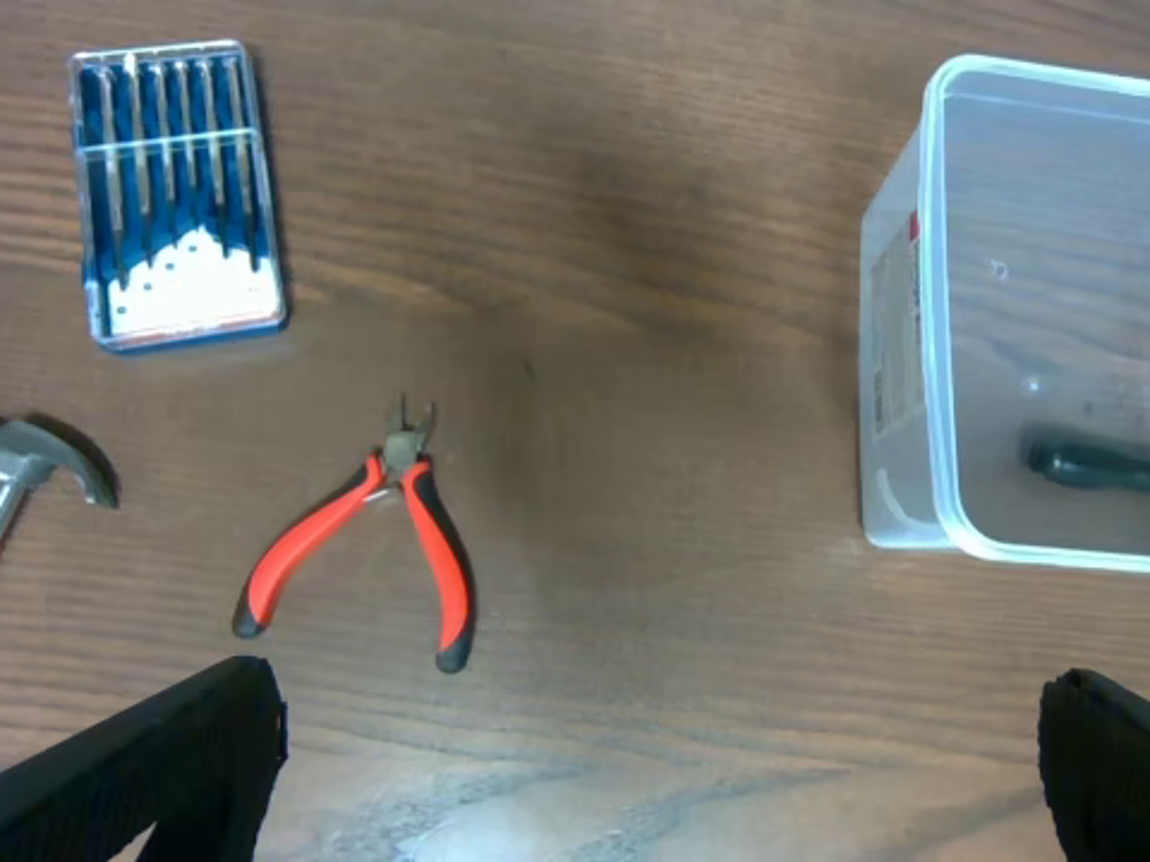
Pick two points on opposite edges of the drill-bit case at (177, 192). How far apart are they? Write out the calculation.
Physical span ≈ 7.5 cm
Edge pixels: (80, 205), (270, 181)
Span in the image = √((270 − 80)² + (205 − 181)²) = 192 px
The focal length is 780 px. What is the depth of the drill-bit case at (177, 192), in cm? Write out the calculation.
Depth = focal length × physical span ÷ span in the image = 780 × 7.5 ÷ 192 = 30.5 cm
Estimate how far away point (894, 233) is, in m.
0.309
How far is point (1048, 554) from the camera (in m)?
0.243
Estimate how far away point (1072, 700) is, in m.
0.088
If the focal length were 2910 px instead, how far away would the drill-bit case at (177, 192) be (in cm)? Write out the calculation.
Depth = focal length × physical span ÷ span in the image = 2910 × 7.5 ÷ 192 = 113.7 cm
